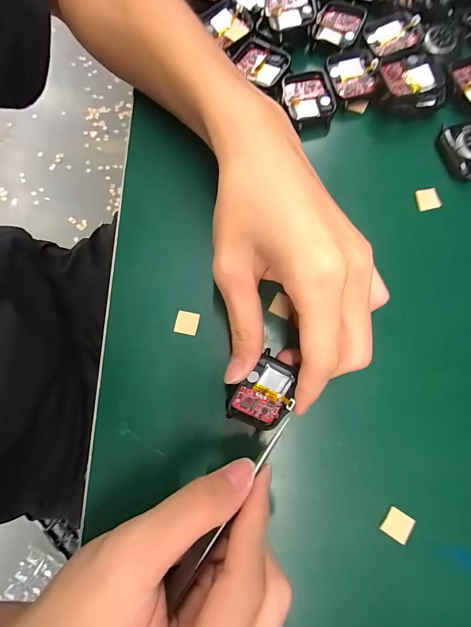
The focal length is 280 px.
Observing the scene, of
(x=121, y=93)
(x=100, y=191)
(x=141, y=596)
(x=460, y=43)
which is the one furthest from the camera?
(x=121, y=93)

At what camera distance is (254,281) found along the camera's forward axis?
152 millimetres

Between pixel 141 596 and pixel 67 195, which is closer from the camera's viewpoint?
pixel 141 596

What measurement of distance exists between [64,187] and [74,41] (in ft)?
2.089

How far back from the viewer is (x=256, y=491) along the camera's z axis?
140mm

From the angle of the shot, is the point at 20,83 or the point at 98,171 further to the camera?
the point at 98,171

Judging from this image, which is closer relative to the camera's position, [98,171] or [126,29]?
[126,29]

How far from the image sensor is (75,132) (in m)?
1.114

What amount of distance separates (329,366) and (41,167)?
1363 millimetres

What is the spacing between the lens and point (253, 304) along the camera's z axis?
0.155m

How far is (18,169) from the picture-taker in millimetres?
1061

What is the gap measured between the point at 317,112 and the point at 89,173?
44.00 inches

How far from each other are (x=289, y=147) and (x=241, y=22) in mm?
171

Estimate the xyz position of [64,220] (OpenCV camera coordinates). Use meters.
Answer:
(-0.632, -0.344, 1.033)

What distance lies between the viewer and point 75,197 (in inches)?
41.26

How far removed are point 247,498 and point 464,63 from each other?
0.343 m

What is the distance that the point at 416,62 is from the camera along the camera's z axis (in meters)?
0.208

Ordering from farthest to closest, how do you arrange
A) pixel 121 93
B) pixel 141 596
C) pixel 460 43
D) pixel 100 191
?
pixel 121 93, pixel 100 191, pixel 460 43, pixel 141 596

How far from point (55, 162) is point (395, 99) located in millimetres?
1257

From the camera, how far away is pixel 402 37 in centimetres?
22.0

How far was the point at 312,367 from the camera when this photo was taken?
0.145 metres

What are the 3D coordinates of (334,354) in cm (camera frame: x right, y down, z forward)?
(4.9, 2.0, 13.8)

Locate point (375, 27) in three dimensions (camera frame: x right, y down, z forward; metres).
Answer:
(0.114, -0.232, 0.227)
